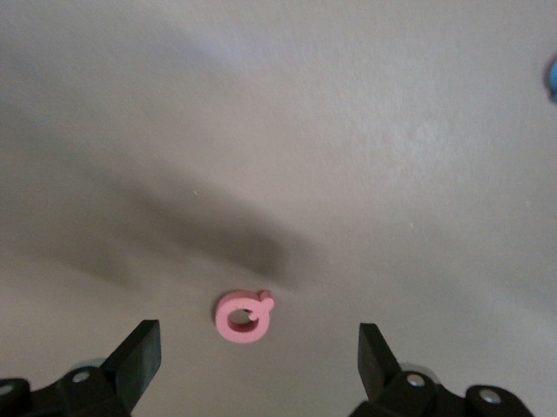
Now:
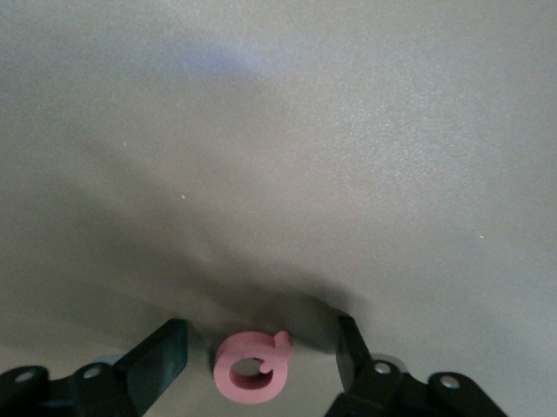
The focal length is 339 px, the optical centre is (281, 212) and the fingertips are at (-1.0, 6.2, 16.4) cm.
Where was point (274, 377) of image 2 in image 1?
[260, 323]
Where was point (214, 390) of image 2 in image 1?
[215, 332]
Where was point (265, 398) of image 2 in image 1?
[254, 338]
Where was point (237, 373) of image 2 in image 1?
[231, 321]
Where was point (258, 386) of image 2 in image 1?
[249, 329]
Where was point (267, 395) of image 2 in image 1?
[256, 336]
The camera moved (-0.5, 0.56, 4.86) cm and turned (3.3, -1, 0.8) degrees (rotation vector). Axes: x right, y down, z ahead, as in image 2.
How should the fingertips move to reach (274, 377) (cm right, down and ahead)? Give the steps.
Match in image 1: (260, 323)
Lens distortion: small
Without the rotation = (260, 323) rotated by (-3.3, 1, -0.8) degrees = (267, 345)
Disparity in y = 345 - 377 = -32 px
Pixels from centre = 345 - 212 = 133 px
Depth = (focal length * move down - pixels from centre * move ahead) / disparity = (339 * 0.56 - 133 * 4.86) / (-32) = (189.84 - 646.38) / (-32) = -456.54 / (-32) = 14.3 cm
Right of the camera = (x - centre x) * depth / focal length = (274 - 281) * 14.3 / 339 = -0.3 cm
Down from the camera = (y - centre y) * depth / focal length = (377 - 212) * 14.3 / 339 = 7.0 cm
From the fingertips = (right, down, depth) - fingertips = (-0.3, 7.0, 14.3) - (-1.0, 6.2, 16.4) = (0.7, 0.8, -2.1) cm
Between the fingers? yes
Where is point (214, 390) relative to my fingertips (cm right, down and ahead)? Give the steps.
Match in image 1: (215, 332)
Lens distortion: small
Without the rotation = (215, 332) rotated by (-3.3, 1, -0.8) degrees = (222, 355)
Disparity in y = 355 - 390 = -35 px
Pixels from centre = 355 - 212 = 143 px
Depth = (focal length * move down - pixels from centre * move ahead) / disparity = (339 * 0.56 - 143 * 4.86) / (-35) = (189.84 - 694.98) / (-35) = -505.14 / (-35) = 14.4 cm
Right of the camera = (x - centre x) * depth / focal length = (214 - 281) * 14.4 / 339 = -2.8 cm
Down from the camera = (y - centre y) * depth / focal length = (390 - 212) * 14.4 / 339 = 7.6 cm
From the fingertips = (right, down, depth) - fingertips = (-2.8, 7.6, 14.4) - (-1.0, 6.2, 16.4) = (-1.8, 1.4, -2.0) cm
Between the fingers? maybe
